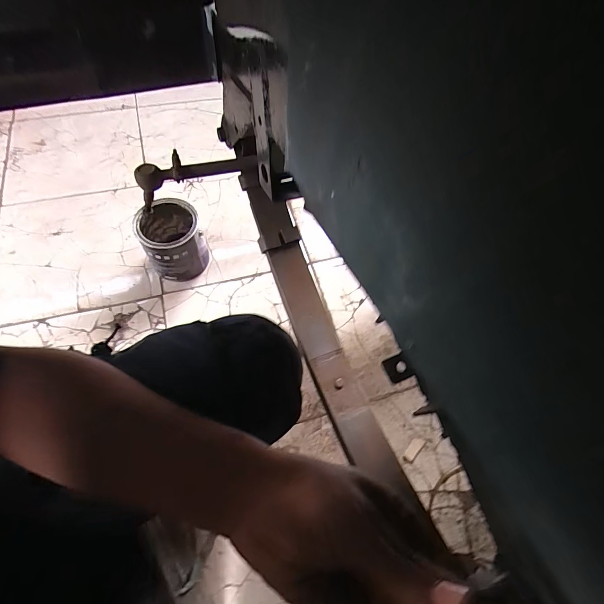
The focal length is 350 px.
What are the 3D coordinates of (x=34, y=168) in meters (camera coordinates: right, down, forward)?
(-0.773, -0.385, 1.000)

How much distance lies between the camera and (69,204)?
0.947 meters

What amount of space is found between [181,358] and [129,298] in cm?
62.0

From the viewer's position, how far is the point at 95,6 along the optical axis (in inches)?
14.28

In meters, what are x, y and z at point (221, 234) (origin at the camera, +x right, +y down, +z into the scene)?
(-0.232, -0.196, 1.001)

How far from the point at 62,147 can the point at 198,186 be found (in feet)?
1.421

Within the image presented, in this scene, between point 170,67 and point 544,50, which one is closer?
point 544,50

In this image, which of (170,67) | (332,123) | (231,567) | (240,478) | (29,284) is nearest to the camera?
(332,123)

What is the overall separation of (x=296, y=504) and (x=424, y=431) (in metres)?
0.673

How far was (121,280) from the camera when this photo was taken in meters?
0.878

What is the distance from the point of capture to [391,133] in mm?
203

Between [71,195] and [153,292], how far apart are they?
0.389 metres

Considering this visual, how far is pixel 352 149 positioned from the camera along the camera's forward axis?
21.1 cm

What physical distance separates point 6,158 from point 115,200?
337 millimetres

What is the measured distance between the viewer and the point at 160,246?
2.571ft

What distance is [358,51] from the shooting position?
0.112m

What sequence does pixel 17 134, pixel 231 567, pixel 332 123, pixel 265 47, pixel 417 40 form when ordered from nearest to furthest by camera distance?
pixel 417 40, pixel 332 123, pixel 265 47, pixel 231 567, pixel 17 134

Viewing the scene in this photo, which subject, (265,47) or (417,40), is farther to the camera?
(265,47)

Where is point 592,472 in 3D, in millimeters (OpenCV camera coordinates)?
(299, 176, 356)

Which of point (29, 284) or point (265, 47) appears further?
point (29, 284)

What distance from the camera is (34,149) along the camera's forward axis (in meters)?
1.029

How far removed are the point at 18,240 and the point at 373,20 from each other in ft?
3.577

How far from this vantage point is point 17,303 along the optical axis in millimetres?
835
